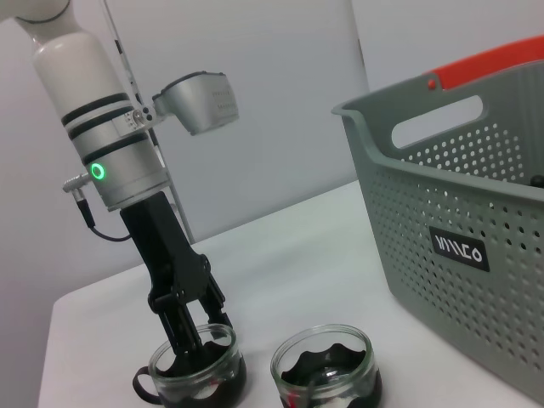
I want to know how far the spot at (276, 140) is from the camera.
Options: 34.1 inches | 52.3 inches
34.1 inches

in the picture how much farther away the spot at (60, 276) is than the spot at (426, 206)
Options: 17.9 inches | 35.6 inches
17.9 inches

How far from the camera would you say the spot at (127, 206) is?
Options: 16.5 inches | 10.2 inches
16.5 inches

